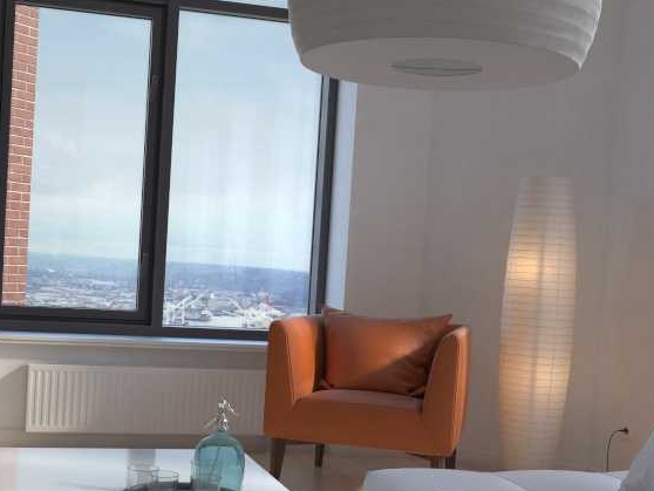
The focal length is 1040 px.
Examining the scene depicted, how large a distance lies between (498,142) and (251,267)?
1565 mm

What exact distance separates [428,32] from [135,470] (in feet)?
4.38

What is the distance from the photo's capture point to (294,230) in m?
6.13

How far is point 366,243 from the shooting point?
227 inches

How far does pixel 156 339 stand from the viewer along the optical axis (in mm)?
5585

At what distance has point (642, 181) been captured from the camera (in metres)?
5.16

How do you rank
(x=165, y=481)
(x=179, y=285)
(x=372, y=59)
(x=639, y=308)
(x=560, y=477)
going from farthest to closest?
1. (x=179, y=285)
2. (x=639, y=308)
3. (x=560, y=477)
4. (x=165, y=481)
5. (x=372, y=59)

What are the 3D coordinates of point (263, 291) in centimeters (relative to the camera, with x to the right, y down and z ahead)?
(-38, 27, 608)

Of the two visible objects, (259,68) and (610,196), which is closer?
(610,196)

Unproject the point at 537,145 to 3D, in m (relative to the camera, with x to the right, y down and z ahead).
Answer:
(1.11, -0.52, 5.61)

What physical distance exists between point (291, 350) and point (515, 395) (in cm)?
116

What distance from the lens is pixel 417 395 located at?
4872 mm

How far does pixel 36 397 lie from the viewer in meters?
5.27

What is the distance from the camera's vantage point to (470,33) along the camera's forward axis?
1.80 m

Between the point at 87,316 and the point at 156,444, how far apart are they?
2.67 feet

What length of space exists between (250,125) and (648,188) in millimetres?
2240

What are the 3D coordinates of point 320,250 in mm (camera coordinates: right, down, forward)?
(-39, 29, 6051)

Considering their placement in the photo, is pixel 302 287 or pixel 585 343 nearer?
pixel 585 343

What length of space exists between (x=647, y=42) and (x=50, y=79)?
3112 millimetres

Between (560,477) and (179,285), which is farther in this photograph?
(179,285)

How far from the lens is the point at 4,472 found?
9.08ft

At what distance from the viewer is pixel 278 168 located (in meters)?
6.10

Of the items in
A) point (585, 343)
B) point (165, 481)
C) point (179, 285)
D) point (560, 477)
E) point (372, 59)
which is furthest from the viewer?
point (179, 285)
